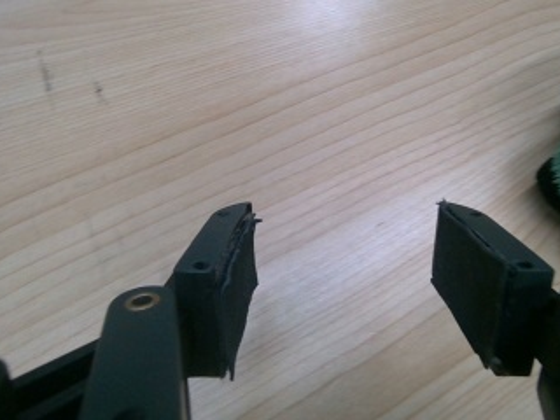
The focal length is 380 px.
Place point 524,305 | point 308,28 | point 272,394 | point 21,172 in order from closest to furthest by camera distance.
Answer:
1. point 524,305
2. point 272,394
3. point 21,172
4. point 308,28

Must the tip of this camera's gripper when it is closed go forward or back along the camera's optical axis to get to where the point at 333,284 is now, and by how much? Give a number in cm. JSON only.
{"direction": "forward", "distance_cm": 3.3}

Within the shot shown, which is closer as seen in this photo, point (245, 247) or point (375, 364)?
point (245, 247)

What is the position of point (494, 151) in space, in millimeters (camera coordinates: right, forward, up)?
(102, 173, 28)

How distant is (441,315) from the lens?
0.140m

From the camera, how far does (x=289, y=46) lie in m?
0.203

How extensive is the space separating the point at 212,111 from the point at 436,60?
0.402 feet

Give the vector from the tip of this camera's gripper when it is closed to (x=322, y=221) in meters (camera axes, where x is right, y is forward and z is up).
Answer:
(0.000, 0.045, 0.003)

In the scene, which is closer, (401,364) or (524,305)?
(524,305)

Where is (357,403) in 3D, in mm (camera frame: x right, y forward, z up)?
(27, 128, -66)

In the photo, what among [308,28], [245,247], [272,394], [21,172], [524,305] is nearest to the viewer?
[524,305]

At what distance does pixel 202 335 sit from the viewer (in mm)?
73

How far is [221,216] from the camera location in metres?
0.094

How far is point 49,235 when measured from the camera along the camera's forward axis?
0.510 ft

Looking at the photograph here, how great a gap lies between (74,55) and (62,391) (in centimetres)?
18.5

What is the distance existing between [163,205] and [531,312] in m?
0.135

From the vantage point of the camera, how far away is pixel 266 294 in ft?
0.473

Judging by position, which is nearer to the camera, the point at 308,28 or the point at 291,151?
the point at 291,151

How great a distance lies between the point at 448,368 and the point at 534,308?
0.247 ft

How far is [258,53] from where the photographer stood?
0.200 m

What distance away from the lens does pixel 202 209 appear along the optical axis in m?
0.160

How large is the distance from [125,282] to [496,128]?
0.180 metres

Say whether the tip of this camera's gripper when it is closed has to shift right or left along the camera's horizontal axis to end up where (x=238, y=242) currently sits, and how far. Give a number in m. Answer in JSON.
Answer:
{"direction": "left", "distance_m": 0.027}

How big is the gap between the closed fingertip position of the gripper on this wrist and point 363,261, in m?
0.042

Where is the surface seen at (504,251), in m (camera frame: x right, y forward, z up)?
(0.045, 0.073, -0.008)

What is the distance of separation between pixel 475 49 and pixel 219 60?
0.459 ft

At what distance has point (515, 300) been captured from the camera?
0.068 metres
